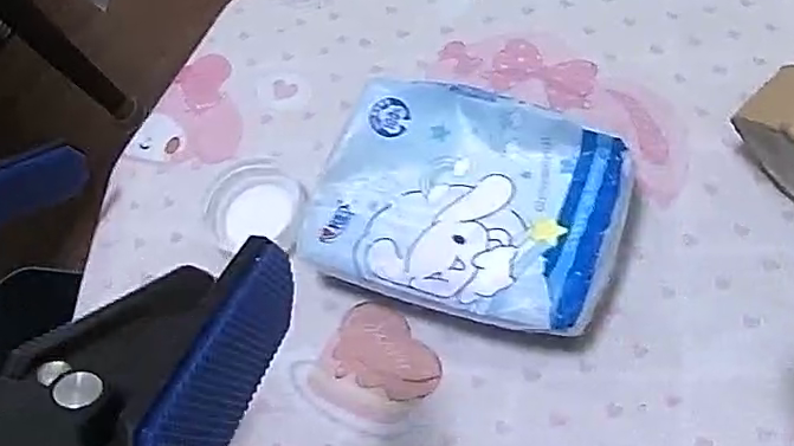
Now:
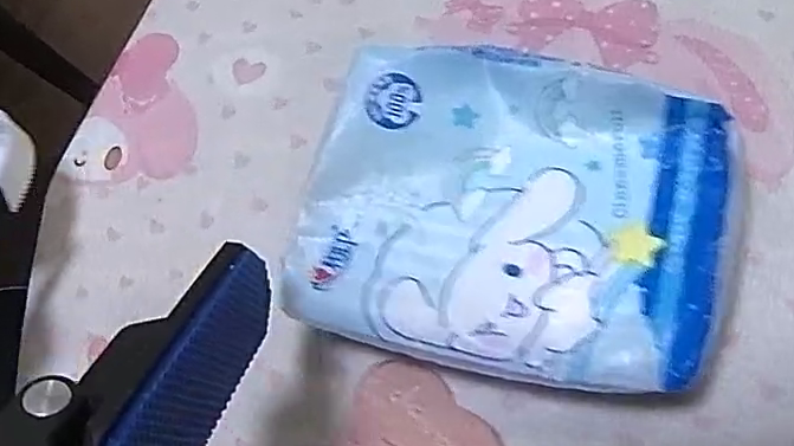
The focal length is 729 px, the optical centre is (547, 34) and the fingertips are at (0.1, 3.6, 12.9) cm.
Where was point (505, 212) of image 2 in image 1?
[460, 200]
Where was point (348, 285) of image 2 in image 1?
[344, 241]
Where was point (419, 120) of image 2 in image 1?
[406, 132]
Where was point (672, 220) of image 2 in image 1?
[575, 216]
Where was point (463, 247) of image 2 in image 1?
[427, 222]
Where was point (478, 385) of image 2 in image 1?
[428, 321]
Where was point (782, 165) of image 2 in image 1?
[672, 189]
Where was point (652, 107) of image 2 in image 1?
[573, 137]
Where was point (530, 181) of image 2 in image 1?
[480, 181]
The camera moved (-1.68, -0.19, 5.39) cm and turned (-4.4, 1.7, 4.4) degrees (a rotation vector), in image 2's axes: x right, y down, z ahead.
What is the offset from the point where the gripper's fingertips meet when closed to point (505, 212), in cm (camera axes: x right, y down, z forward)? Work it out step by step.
Match in image 1: (460, 200)
Lens distortion: small
Corrected for the turn = (460, 200) rotated by (4.4, -1.7, -4.4) degrees = (450, 149)
Shift in y = 149 - 212 = -63 px
Pixels from centre = 149 - 34 = 115 px
Depth = (focal length × move down - pixels from centre × move ahead) / shift = (729 × (-0.19) - 115 × 5.39) / (-63) = (-138.51 - 619.85) / (-63) = -758.36 / (-63) = 12.0 cm
Right of the camera = (x - centre x) × depth / focal length = (505 - 547) × 12.0 / 729 = -0.7 cm
Down from the camera = (y - centre y) × depth / focal length = (212 - 34) × 12.0 / 729 = 2.9 cm
Offset = (right, down, depth) - fingertips = (-0.7, 2.9, 12.0) - (0.1, 3.6, 12.9) = (-0.8, -0.7, -0.9) cm
Between the fingers? yes
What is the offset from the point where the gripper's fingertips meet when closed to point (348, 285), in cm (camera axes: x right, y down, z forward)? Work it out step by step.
Match in image 1: (344, 241)
Lens distortion: noticeable, but triangulation still works here
Corrected for the turn = (344, 241) rotated by (4.4, -1.7, -4.4) degrees = (339, 199)
Shift in y = 199 - 285 = -86 px
Pixels from centre = 199 - 34 = 165 px
Depth = (focal length × move down - pixels from centre × move ahead) / shift = (729 × (-0.19) - 165 × 5.39) / (-86) = (-138.51 - 889.35) / (-86) = -1027.86 / (-86) = 12.0 cm
Right of the camera ≈ -3.5 cm
Down from the camera ≈ 4.4 cm
Offset = (right, down, depth) - fingertips = (-3.5, 4.4, 12.0) - (0.1, 3.6, 12.9) = (-3.6, 0.8, -0.9) cm
Between the fingers? maybe
